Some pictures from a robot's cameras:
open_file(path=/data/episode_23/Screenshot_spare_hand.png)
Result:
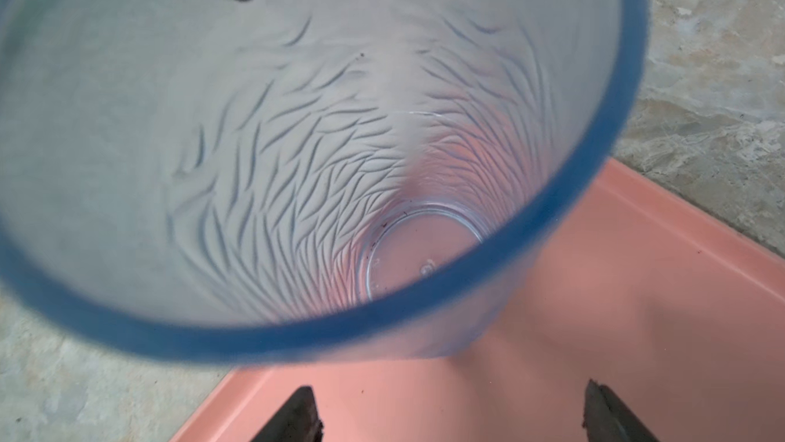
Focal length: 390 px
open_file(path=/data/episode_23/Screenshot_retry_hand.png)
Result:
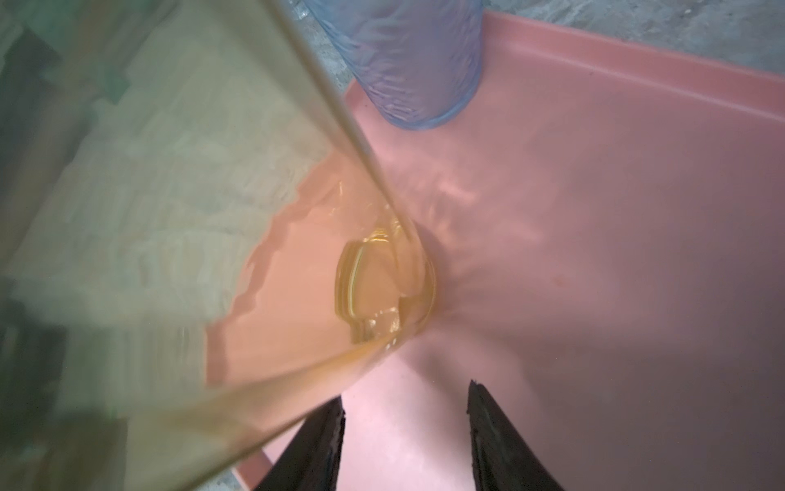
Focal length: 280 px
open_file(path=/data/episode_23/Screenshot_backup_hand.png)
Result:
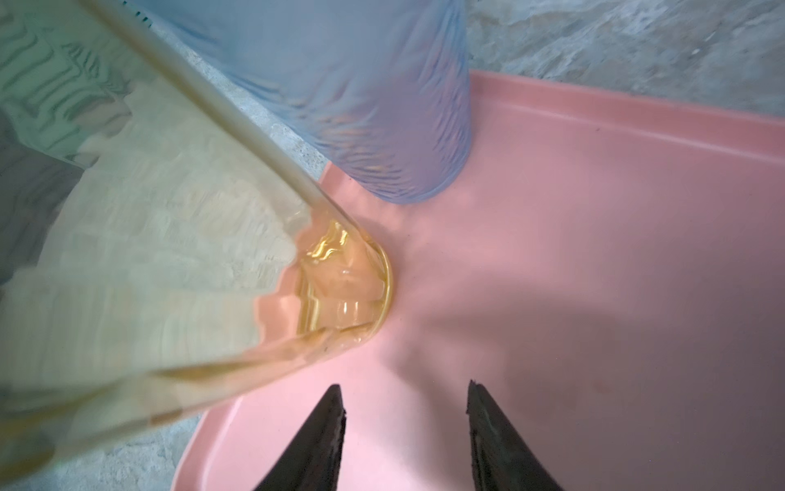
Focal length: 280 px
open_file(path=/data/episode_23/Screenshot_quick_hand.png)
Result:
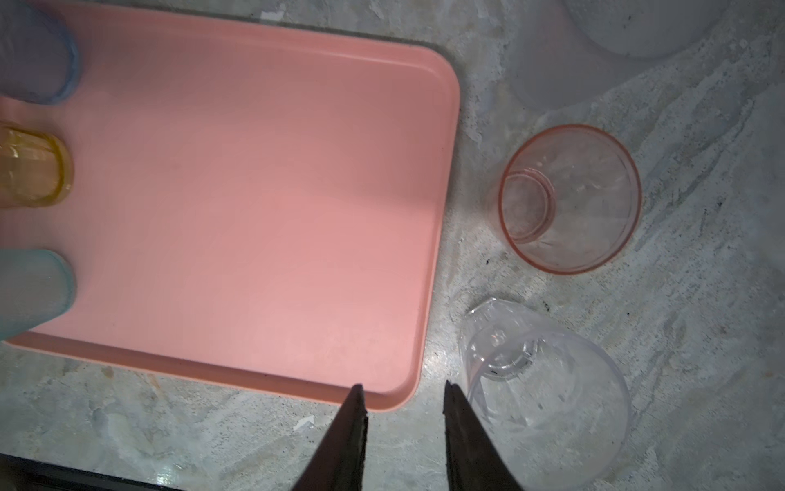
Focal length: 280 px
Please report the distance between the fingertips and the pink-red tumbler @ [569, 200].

207 millimetres

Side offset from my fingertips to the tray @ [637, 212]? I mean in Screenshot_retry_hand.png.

right 107 millimetres

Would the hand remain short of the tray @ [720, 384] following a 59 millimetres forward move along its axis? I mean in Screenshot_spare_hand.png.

no

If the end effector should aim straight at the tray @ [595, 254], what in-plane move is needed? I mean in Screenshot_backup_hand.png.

right 82 millimetres, up 32 millimetres

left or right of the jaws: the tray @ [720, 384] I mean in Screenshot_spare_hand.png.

right

